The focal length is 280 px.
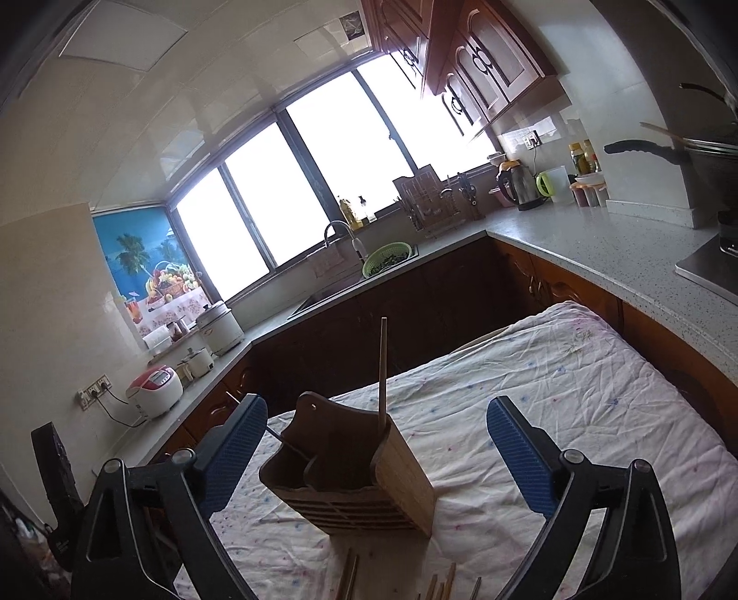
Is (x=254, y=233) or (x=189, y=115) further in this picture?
(x=254, y=233)

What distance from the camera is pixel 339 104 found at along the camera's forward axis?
1.679 m

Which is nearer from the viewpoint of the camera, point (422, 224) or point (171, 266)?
point (422, 224)

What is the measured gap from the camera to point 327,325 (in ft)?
4.845

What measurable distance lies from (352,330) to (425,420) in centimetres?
107.5

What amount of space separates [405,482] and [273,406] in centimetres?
148.1

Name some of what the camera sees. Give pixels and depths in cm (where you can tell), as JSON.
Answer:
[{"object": "wooden chopstick", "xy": [382, 369]}, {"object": "wooden utensil holder", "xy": [360, 480], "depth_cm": 23.3}, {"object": "floral tablecloth", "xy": [577, 393], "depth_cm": 29.5}]

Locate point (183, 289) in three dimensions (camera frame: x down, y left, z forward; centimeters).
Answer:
(-23.3, 160.4, 198.2)

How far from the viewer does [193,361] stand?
1355 mm

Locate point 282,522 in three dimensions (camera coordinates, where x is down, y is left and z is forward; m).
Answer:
(0.309, 0.140, 0.330)

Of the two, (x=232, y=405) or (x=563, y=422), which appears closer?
(x=563, y=422)

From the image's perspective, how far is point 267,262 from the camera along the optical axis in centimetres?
216.6

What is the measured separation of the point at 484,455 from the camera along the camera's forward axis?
0.302 meters

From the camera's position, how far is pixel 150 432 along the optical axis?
894 mm

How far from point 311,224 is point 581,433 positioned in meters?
2.118

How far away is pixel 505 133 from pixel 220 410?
2.331 metres

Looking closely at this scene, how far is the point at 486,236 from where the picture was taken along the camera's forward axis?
1.205 meters

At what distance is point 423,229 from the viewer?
1.606 m
